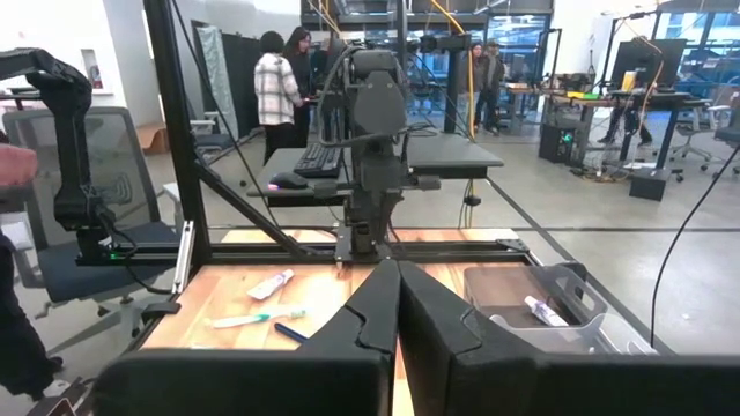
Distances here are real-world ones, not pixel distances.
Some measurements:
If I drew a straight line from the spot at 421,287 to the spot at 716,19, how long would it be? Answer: Approx. 6.238 m.
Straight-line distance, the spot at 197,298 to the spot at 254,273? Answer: Approx. 0.128 m.
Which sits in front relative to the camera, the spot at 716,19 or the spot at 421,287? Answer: The spot at 421,287.
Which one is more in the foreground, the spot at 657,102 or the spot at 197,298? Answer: The spot at 197,298.
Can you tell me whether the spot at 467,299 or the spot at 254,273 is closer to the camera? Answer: The spot at 467,299.
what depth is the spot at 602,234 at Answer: Approx. 2.936 m.
